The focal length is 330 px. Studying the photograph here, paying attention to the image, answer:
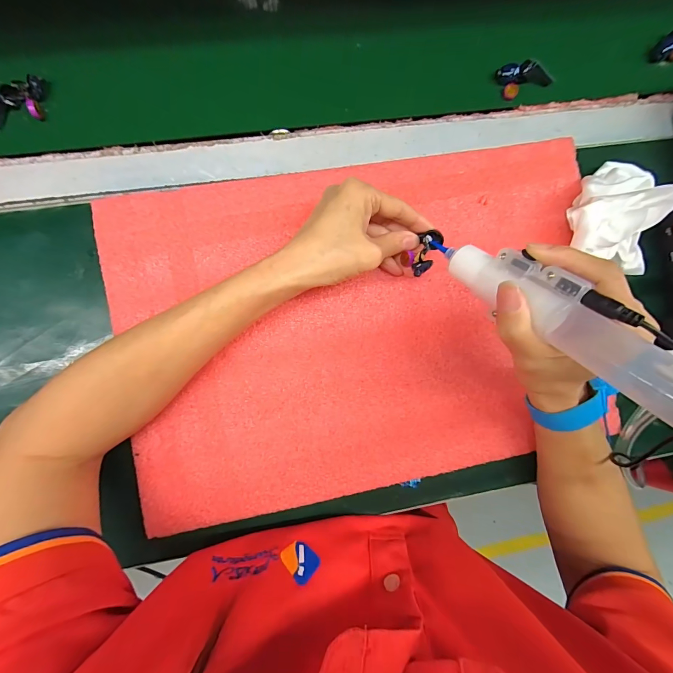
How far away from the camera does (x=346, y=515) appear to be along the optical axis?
28.3cm

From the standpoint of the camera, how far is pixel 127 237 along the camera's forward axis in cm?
26.0

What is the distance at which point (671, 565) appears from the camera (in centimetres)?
124.0

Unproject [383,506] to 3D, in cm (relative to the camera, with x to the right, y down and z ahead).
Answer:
(4.0, 14.7, 28.5)

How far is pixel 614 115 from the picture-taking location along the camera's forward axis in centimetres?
30.8

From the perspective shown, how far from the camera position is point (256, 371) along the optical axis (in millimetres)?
269

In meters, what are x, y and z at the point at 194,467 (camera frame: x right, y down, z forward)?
(-0.113, 0.104, 0.264)

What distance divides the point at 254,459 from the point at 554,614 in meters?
0.24

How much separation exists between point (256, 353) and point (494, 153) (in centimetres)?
26.7

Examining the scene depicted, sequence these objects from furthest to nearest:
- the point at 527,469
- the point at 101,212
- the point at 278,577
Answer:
1. the point at 527,469
2. the point at 101,212
3. the point at 278,577

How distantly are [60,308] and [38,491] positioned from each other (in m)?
0.14

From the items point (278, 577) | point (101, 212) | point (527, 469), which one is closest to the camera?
point (278, 577)

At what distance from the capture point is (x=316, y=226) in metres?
0.22

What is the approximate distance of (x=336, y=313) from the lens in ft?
0.90

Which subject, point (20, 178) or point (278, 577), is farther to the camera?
point (20, 178)

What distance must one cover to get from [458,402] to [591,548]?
16.0cm

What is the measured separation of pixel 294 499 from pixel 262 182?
25.9 centimetres

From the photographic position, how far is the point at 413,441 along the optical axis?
27.7cm

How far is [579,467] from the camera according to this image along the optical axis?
0.811ft

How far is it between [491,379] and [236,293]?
0.722 ft

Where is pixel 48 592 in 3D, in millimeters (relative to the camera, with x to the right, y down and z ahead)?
(-138, 123, 159)

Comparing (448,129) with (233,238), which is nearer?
(233,238)

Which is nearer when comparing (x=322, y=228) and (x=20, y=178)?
(x=322, y=228)
